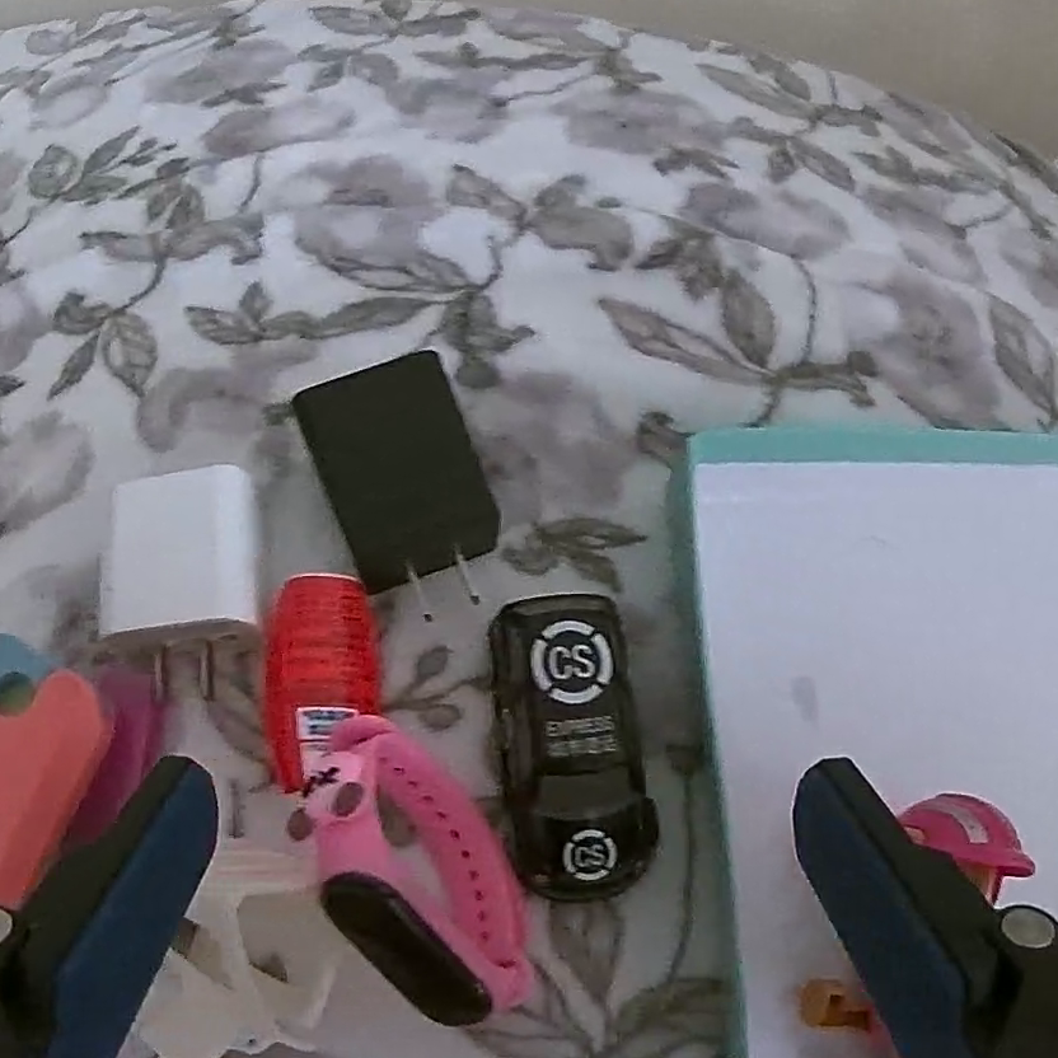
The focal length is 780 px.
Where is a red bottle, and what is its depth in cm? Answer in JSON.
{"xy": [321, 672], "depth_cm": 17.1}
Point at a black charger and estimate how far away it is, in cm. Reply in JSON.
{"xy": [394, 467], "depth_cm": 18.8}
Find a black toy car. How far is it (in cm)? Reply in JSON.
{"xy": [572, 740], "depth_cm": 16.0}
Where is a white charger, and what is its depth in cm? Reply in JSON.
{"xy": [178, 562], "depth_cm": 17.6}
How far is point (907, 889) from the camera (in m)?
0.075
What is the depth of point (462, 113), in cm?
29.5
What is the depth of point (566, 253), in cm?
25.1
